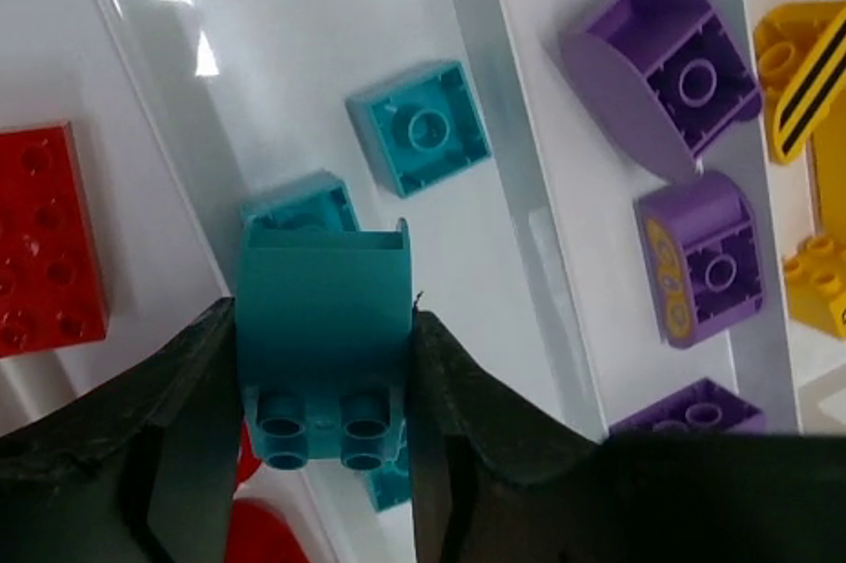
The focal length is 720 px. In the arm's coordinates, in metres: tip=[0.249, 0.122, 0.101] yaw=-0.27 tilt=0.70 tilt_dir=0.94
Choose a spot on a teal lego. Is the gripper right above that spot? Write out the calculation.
Teal lego: pixel (323, 297)
Spot straight below the gripper: (324, 321)
Offset right in the picture ≈ -0.004 m
Offset up in the picture ≈ 0.011 m
Picture right, in the arm's axes = (cos(yaw), sin(yaw)) = (cos(-0.27), sin(-0.27)) = (0.964, -0.267)
Picture up, in the arm's axes = (-sin(yaw), cos(yaw)) = (0.267, 0.964)
Move = offset right * picture right + offset up * picture up = -0.004 * (0.964, -0.267) + 0.011 * (0.267, 0.964) = (-0.001, 0.012) m
Target = tip + move = (0.249, 0.122) + (-0.001, 0.012) = (0.248, 0.134) m
Length of the move = sqrt((-0.001)^2 + 0.012^2) = 0.012 m
Lined up (within 0.02 m)? 0.012 < 0.02, so yes
